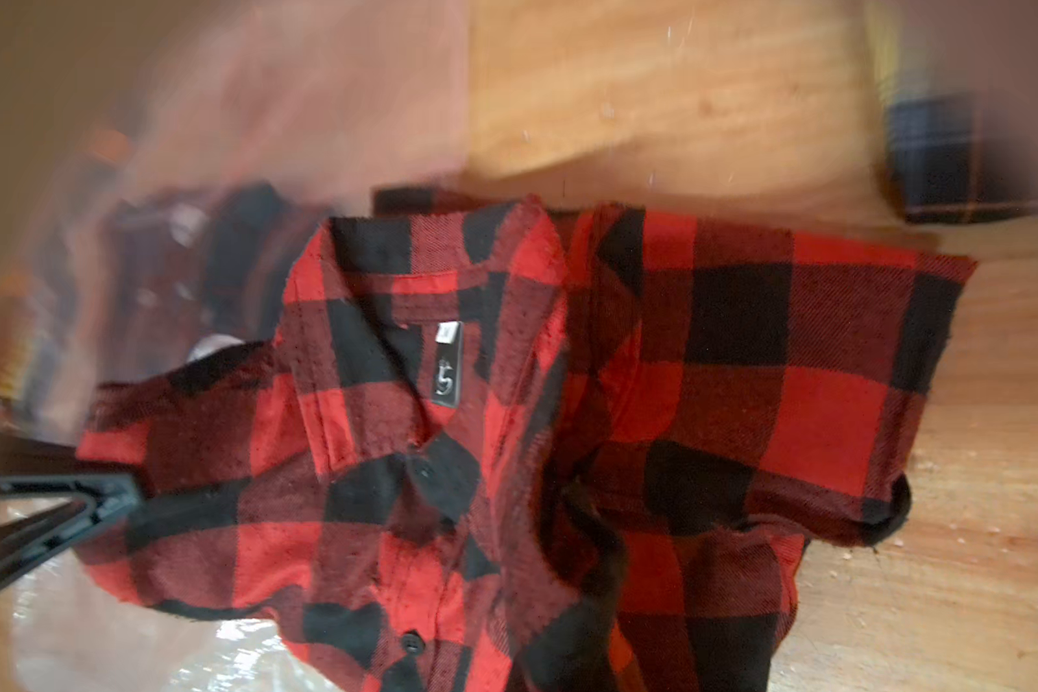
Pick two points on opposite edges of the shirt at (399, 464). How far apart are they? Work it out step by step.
True size ≈ 30.8 cm
Edge pixels: (92, 418), (882, 538)
Apparent size = √((882 - 92)² + (538 - 418)²) = 799 px
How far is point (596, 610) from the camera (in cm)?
7.8
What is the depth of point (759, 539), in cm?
17.5
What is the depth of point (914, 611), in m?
0.168
